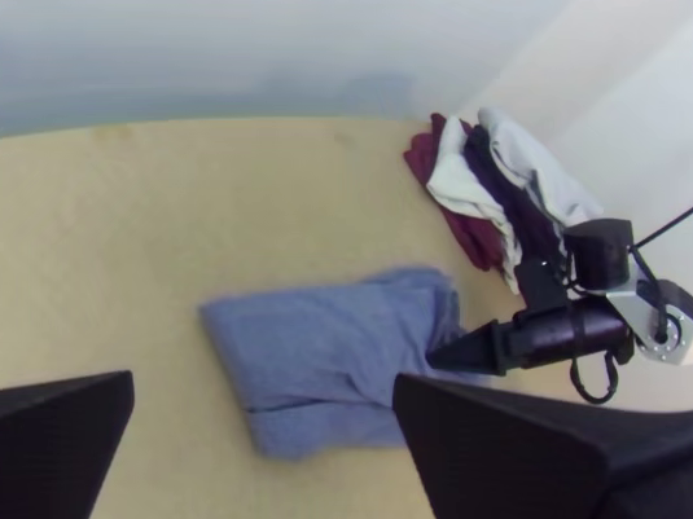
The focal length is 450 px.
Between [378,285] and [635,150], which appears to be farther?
[635,150]

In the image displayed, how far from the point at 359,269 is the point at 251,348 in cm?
18.0

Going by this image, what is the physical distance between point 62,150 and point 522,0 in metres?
0.87

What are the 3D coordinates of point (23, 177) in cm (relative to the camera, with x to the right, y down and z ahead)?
(-28.2, -7.7, 31.7)

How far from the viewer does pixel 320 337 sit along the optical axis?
0.39 meters

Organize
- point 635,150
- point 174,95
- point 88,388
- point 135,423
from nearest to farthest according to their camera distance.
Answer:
point 88,388
point 135,423
point 174,95
point 635,150

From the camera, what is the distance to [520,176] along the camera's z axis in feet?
2.00

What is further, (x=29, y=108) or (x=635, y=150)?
(x=635, y=150)

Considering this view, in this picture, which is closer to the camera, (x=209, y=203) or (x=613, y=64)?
(x=209, y=203)

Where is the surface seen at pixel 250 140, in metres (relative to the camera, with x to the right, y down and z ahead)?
(-0.109, -0.140, 0.500)

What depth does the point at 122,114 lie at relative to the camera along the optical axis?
0.54 m

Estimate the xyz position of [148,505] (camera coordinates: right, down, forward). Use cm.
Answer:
(-13.6, 18.0, 26.5)

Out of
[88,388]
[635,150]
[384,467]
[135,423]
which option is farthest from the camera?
[635,150]

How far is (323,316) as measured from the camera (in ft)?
1.31

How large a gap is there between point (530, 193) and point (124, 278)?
0.55 m

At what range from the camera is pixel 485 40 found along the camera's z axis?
2.757ft

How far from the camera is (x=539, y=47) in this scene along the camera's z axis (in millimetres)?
968

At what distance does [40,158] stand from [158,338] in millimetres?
206

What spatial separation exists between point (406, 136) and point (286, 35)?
0.815 feet

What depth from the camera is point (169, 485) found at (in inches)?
11.08

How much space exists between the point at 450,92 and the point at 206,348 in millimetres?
864

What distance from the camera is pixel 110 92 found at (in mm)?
495

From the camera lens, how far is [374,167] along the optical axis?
2.013 feet
